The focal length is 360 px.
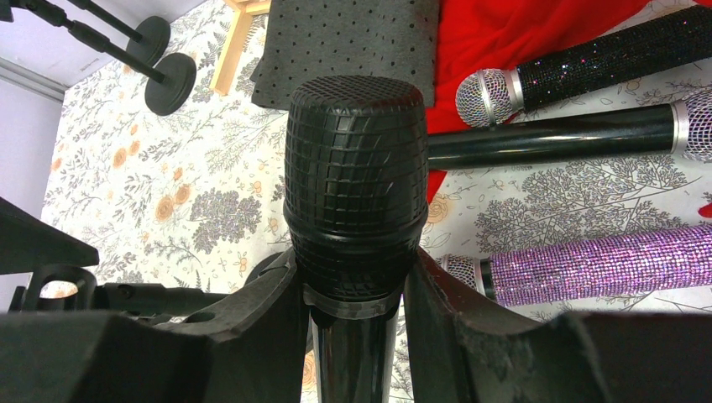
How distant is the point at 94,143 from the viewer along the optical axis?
68.2 cm

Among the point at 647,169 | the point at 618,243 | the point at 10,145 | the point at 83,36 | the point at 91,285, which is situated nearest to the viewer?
the point at 91,285

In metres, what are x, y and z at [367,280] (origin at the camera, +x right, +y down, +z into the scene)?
(0.002, 0.022, 0.107)

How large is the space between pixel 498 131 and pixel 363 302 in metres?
0.233

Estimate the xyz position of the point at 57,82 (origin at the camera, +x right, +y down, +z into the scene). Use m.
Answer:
(-0.679, -0.276, 0.806)

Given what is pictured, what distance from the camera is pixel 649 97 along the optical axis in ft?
0.931

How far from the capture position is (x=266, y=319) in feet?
0.251

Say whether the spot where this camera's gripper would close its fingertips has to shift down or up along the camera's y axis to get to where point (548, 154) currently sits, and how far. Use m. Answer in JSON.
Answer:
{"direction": "up", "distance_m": 0.058}

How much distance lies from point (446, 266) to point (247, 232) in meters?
0.264

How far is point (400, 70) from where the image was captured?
352 millimetres

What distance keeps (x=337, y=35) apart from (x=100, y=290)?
0.351m

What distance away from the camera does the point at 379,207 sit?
0.094m

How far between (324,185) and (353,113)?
19mm

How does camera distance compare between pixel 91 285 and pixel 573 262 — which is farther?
pixel 573 262

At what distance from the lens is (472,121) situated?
1.017 ft

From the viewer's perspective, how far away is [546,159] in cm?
27.8

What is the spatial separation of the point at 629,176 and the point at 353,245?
278mm

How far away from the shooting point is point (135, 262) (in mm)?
534

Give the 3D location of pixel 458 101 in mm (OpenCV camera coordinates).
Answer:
(86, -91, 315)

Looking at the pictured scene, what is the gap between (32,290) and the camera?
199 mm

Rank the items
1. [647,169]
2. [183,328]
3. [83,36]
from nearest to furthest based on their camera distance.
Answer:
[183,328] → [647,169] → [83,36]

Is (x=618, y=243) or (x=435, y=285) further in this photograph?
(x=618, y=243)

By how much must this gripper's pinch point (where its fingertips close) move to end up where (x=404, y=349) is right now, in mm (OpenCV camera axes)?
(41, 110, 174)

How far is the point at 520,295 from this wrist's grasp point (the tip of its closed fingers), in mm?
167

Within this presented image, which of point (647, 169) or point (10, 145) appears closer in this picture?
point (647, 169)

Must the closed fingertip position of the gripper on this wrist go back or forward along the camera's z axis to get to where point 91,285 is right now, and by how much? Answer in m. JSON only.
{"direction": "forward", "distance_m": 0.068}

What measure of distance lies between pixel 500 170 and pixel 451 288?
0.256m
